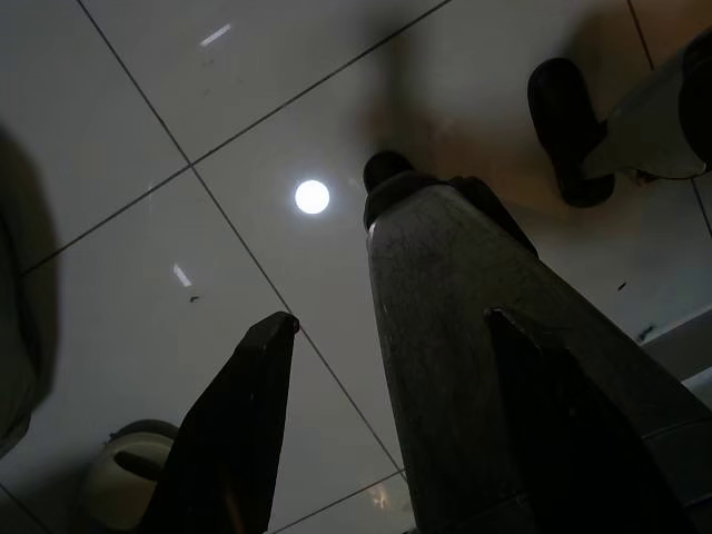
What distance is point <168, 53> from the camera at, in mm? Maybe 567 mm.
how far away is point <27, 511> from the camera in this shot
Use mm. It's about 795 mm away.
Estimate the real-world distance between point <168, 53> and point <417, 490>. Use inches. approx 24.2 in
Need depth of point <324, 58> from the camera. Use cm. It's 55.7 cm away.
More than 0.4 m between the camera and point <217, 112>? yep
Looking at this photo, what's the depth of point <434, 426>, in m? 0.112 m or so.
